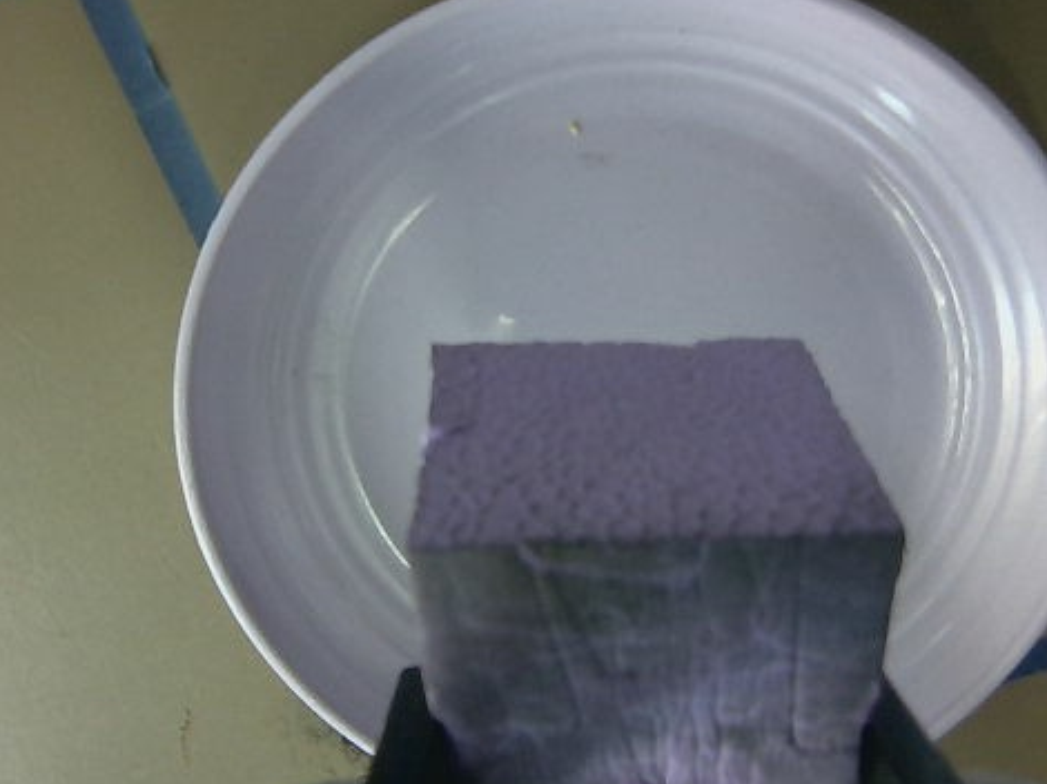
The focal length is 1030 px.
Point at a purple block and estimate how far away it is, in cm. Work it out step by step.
Location: (651, 580)
Opposite edges: (419, 609), (889, 609)
Size in pixels = 889 - 419 = 470 px
Physical size ≈ 5.5 cm
Depth = focal length × physical size / size in pixels = 1030 × 5.5 / 470 = 12.1 cm
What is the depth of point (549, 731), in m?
0.126
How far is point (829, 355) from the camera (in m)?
0.237
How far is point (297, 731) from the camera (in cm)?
27.6
